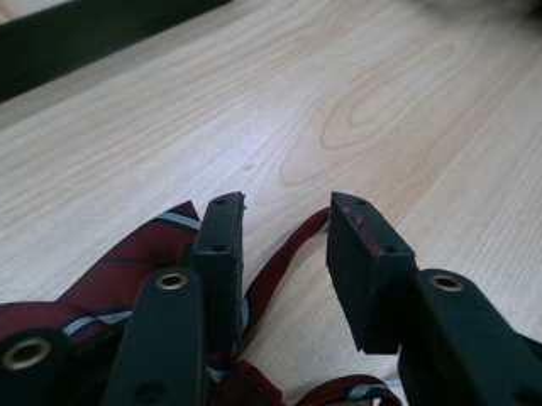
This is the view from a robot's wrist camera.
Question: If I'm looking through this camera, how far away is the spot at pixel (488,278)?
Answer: 15.3 centimetres

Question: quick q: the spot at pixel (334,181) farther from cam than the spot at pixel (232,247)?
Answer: yes

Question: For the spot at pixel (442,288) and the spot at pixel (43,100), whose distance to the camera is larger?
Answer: the spot at pixel (43,100)

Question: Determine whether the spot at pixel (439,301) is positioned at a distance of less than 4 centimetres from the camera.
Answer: no

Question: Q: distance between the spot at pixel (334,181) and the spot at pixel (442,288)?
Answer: 9.6 centimetres

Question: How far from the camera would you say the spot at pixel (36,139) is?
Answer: 14.5 centimetres

